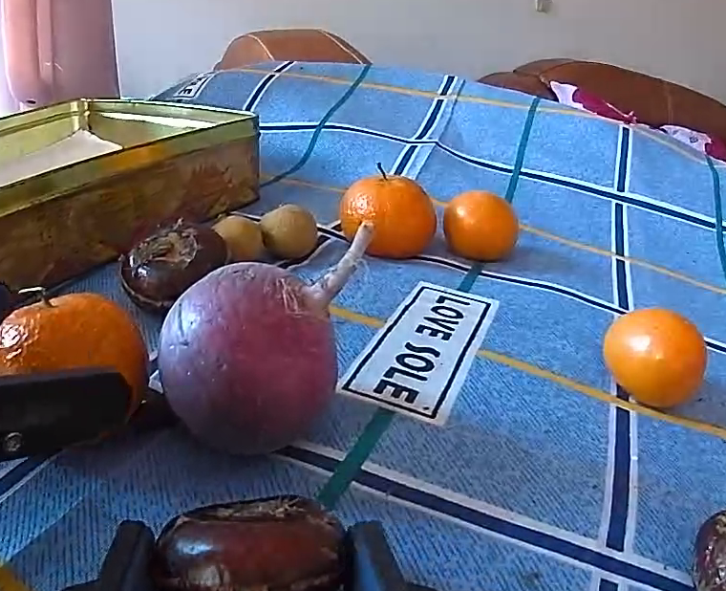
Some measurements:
Input: I want to know how far the point at column 413, row 405 is from the camera.
a. 7 in
b. 14 in
Output: a. 7 in
Input: Going by depth from the camera, is the point at column 606, row 492 the nearer one relative to the point at column 421, row 13?
a. Yes
b. No
Output: a. Yes
Input: Identify the one closer to the camera: the point at column 58, row 223 or the point at column 39, row 162.
a. the point at column 39, row 162
b. the point at column 58, row 223
Output: b. the point at column 58, row 223
Input: how far away is the point at column 421, row 13 from the point at column 148, row 57
a. 49 in
b. 75 in
Output: a. 49 in
Input: Distance of the point at column 330, row 187 from the lens?
a. 4 in
b. 15 in
c. 8 in
Output: b. 15 in
Input: What is the direct line distance between the point at column 606, row 492 and the point at column 39, row 162?
a. 11 in
b. 16 in
c. 25 in
Output: b. 16 in
Input: How far away does the point at column 148, row 57 sit from the point where this was shot?
a. 126 in
b. 177 in
c. 90 in
d. 64 in
Output: c. 90 in
Input: What's the distance between the point at column 330, row 187 and the point at column 413, row 405?
a. 5 in
b. 9 in
Output: b. 9 in
